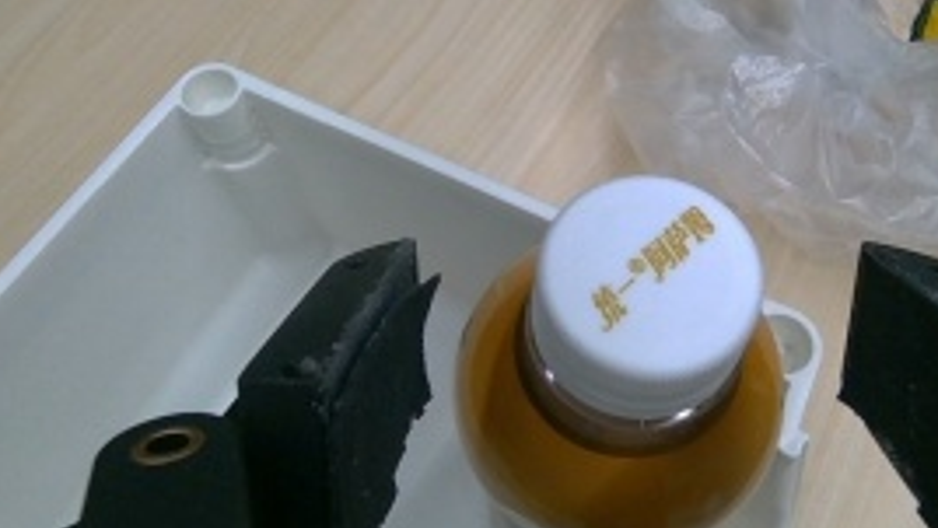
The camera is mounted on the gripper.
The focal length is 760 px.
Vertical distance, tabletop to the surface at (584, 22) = 0.00 m
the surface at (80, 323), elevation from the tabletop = 0.05 m
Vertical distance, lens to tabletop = 0.26 m
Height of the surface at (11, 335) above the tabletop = 0.07 m
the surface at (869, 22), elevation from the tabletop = 0.04 m
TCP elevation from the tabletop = 0.15 m
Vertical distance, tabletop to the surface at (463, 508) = 0.00 m
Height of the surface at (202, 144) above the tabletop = 0.07 m
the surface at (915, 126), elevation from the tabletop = 0.05 m
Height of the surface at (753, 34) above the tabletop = 0.05 m
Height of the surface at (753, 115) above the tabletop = 0.06 m
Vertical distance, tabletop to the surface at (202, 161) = 0.06 m
